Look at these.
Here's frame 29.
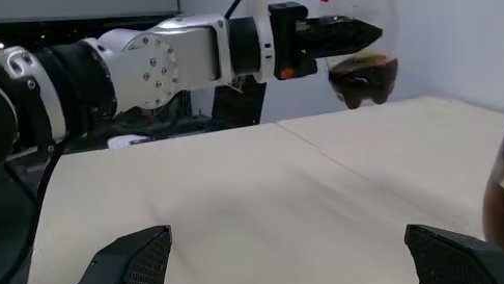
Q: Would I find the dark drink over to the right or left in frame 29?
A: right
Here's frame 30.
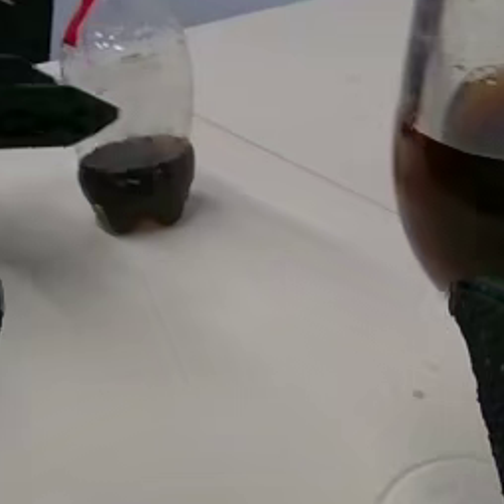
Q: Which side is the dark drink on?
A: left
